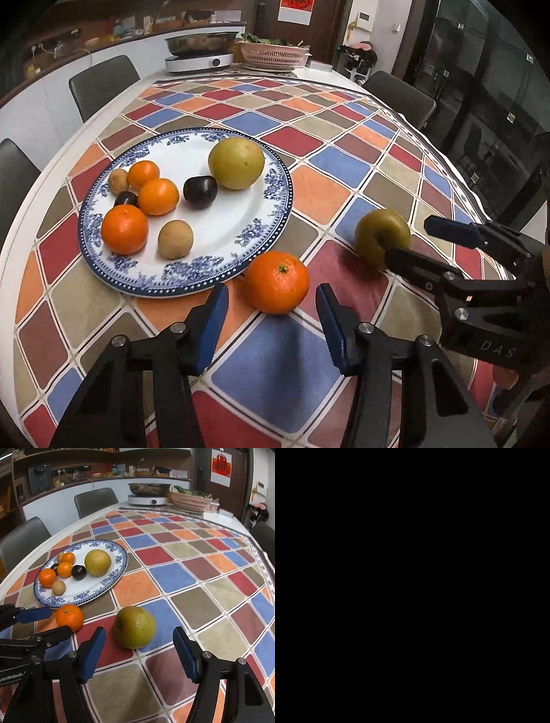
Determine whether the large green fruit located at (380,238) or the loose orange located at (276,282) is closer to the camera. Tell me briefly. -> The loose orange is nearer.
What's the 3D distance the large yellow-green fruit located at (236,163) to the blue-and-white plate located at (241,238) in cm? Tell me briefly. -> I'd say 6.1 cm.
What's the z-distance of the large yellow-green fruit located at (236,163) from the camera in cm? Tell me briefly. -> 16.3 cm from the camera.
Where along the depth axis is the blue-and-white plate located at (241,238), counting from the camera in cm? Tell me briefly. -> Depth: 15.6 cm.
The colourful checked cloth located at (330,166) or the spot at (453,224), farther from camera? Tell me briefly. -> My answer is the colourful checked cloth located at (330,166).
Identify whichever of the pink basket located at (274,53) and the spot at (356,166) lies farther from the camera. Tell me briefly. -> I think the pink basket located at (274,53).
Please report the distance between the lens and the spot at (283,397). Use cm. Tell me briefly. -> It's about 10.3 cm away.
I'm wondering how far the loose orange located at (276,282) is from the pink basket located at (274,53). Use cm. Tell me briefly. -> Best guess: 67.7 cm.
